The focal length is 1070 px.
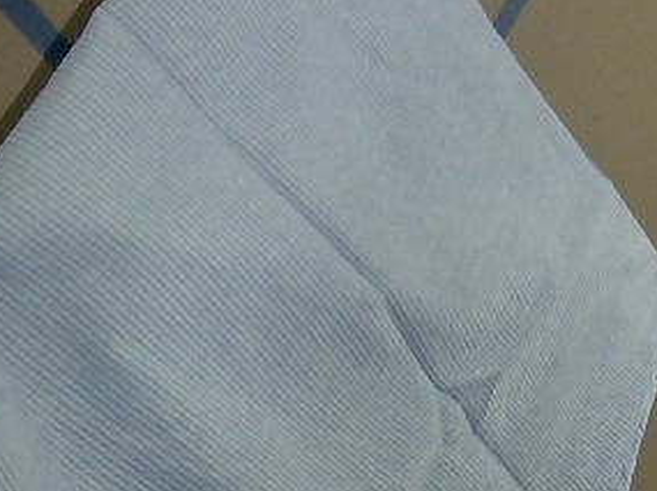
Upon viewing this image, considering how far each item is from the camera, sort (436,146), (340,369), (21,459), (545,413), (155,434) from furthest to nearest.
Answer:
(545,413), (436,146), (340,369), (155,434), (21,459)

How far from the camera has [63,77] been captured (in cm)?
33.3

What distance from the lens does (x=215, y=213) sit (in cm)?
36.9

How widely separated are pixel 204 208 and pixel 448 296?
12.7 centimetres

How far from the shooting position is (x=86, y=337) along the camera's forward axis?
34.1cm

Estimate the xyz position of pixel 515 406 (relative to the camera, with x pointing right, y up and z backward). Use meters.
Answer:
(0.083, -0.071, -0.472)

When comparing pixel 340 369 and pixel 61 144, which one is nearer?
pixel 61 144

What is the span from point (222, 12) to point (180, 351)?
0.116m

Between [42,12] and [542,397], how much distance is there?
0.275 metres

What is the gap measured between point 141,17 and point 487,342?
0.670ft

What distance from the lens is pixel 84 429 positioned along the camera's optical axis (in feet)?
1.118

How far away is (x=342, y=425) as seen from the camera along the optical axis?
1.333 feet

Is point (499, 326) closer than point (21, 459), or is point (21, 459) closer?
point (21, 459)

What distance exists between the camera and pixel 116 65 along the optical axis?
34.4cm

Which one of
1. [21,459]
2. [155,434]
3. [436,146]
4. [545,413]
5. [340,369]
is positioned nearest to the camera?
[21,459]

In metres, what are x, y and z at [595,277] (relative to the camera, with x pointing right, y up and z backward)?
(0.127, -0.016, -0.514)

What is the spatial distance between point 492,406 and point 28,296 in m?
0.218

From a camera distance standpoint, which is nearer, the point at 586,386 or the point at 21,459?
the point at 21,459

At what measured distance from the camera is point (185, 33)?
1.190ft

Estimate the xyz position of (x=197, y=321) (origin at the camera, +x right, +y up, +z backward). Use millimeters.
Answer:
(-45, -26, -364)

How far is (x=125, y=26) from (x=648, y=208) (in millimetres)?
311

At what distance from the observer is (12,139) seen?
32.5cm

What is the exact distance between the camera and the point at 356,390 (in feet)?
1.349
